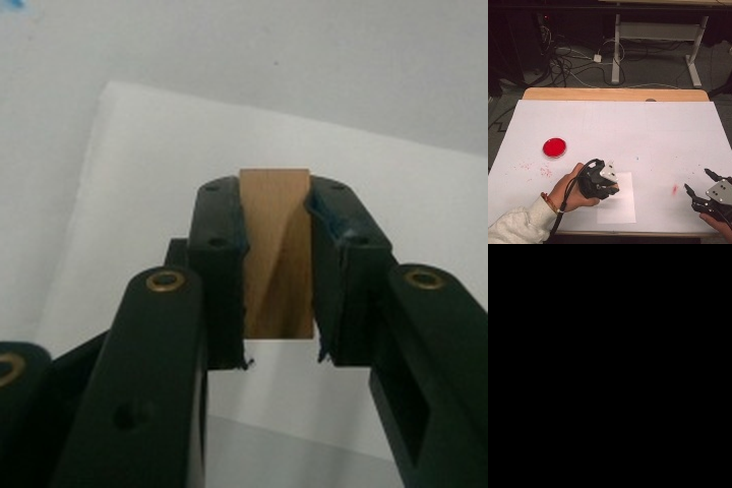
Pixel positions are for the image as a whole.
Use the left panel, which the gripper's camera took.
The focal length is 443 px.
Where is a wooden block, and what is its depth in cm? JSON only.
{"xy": [279, 248], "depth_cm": 10.4}
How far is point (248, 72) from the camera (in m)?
0.17
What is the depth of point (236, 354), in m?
0.09
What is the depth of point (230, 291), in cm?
8.4
